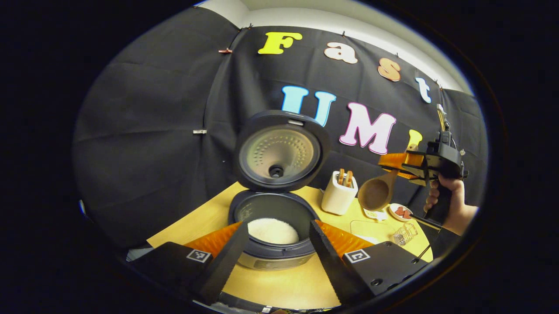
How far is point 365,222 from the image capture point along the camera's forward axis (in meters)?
0.51

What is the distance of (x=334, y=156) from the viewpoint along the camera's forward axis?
2.706ft

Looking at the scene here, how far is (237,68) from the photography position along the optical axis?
0.77 metres

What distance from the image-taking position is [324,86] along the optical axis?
2.400 feet

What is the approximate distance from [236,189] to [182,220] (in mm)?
331

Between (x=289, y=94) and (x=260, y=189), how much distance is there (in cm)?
69.9

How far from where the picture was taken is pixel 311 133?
299 millimetres

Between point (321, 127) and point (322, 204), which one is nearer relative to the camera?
point (321, 127)

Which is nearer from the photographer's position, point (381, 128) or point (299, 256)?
point (299, 256)

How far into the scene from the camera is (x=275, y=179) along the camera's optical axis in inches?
15.53

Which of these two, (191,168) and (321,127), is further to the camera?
(191,168)

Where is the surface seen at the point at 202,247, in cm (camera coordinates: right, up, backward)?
(-6.0, -7.8, -7.5)

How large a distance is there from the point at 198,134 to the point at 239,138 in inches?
28.81

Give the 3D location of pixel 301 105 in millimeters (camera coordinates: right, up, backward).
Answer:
(138, 381, -793)

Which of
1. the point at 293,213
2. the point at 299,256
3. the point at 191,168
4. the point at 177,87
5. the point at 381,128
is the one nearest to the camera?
the point at 299,256

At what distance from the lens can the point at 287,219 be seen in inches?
15.99

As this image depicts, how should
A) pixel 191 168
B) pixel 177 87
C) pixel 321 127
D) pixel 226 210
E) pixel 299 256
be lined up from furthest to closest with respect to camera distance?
pixel 191 168, pixel 177 87, pixel 226 210, pixel 321 127, pixel 299 256

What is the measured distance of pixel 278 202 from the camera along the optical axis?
403mm

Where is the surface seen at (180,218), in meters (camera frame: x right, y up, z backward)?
(-0.715, -0.483, -0.739)

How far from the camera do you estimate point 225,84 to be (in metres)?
0.81

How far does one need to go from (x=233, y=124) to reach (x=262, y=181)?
65.7cm

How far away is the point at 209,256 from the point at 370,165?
0.97 m

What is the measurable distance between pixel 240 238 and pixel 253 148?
243mm
